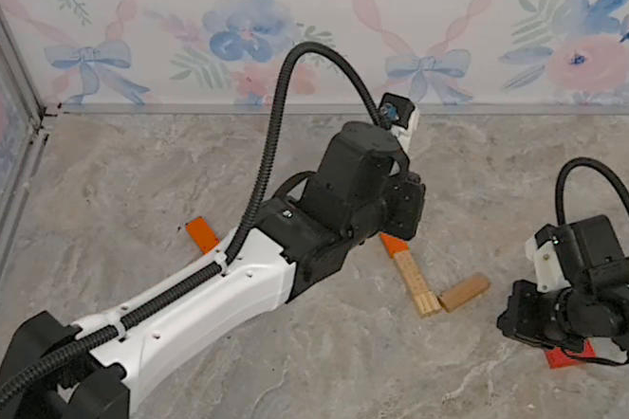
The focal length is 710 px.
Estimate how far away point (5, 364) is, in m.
0.48
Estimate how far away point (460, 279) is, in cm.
102.1
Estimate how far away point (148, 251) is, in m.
1.05
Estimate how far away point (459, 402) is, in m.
0.91
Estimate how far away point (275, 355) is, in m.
0.95
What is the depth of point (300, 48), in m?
0.62
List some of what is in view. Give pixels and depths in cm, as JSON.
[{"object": "tilted natural wood block", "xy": [465, 291], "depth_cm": 100.4}, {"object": "long natural wood block", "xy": [419, 288], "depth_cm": 100.3}]
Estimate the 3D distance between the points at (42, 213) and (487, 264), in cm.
68.4
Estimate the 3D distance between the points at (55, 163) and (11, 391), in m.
0.80
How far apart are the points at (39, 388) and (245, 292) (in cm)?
16.0
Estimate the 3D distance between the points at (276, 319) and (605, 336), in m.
0.45
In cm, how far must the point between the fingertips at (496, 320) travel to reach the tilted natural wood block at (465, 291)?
9.0
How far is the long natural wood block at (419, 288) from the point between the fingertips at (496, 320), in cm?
12.5
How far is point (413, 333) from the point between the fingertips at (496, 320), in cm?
11.8
